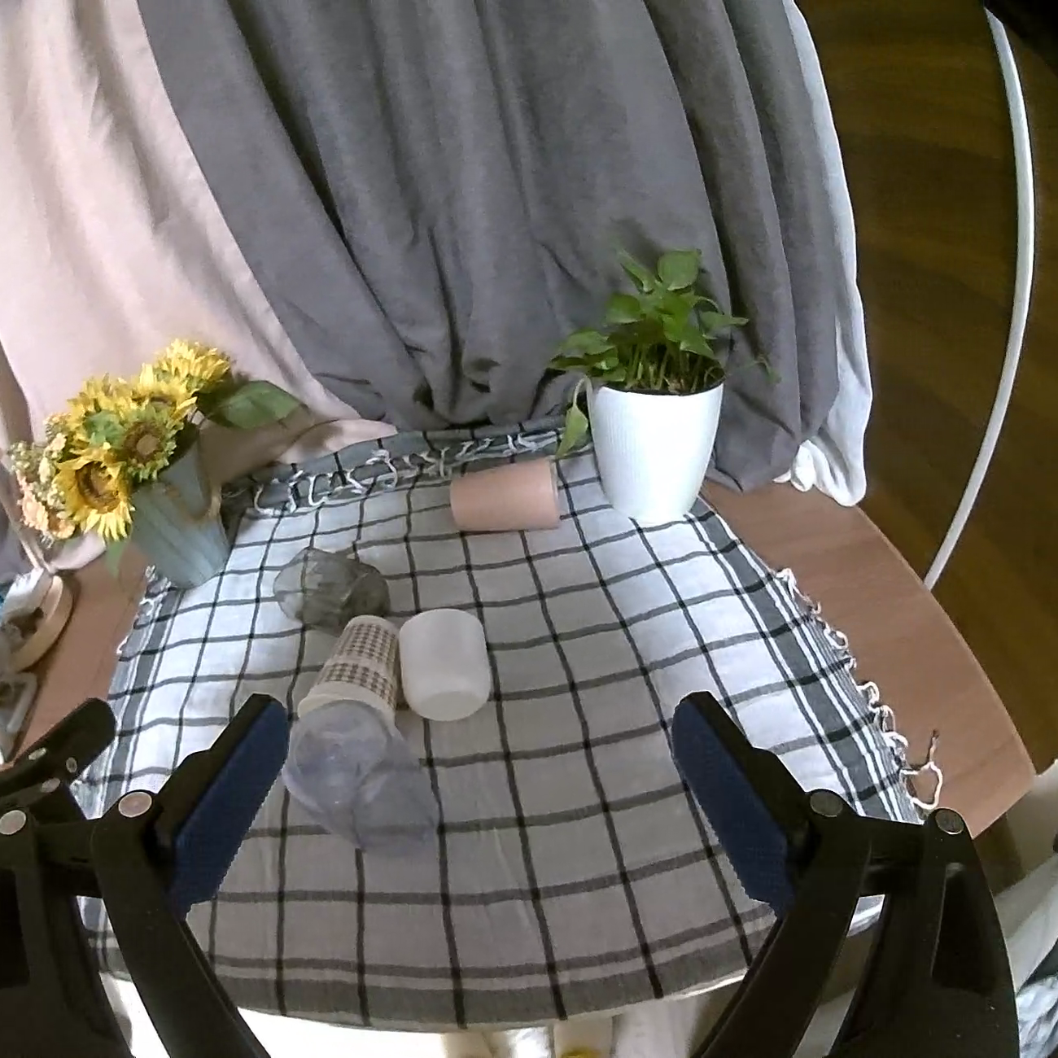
Looking at this photo, what's the depth of the white potted plant at (x=655, y=369)? -> 44cm
Looking at this photo, what's the depth of the white plant pot at (x=655, y=442)? -> 44cm
Looking at this photo, what's the depth of the white cup at (x=442, y=644)? -> 36cm
Tell me the width of the white cup at (x=442, y=644) in the real world. -> 6cm
